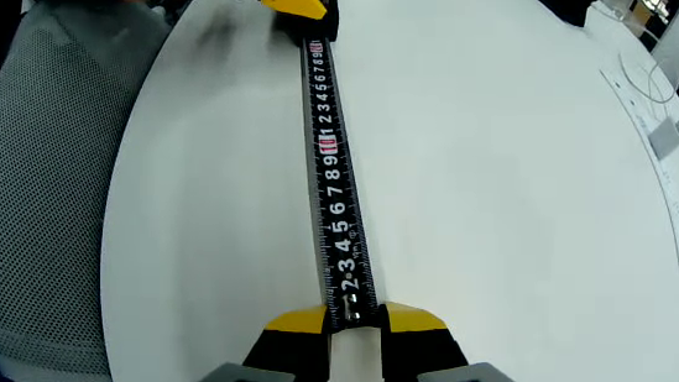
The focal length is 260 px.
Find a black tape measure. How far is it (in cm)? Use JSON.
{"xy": [346, 280], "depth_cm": 11.8}
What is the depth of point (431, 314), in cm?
8.8
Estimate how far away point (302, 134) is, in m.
0.169
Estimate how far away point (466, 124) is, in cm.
16.9
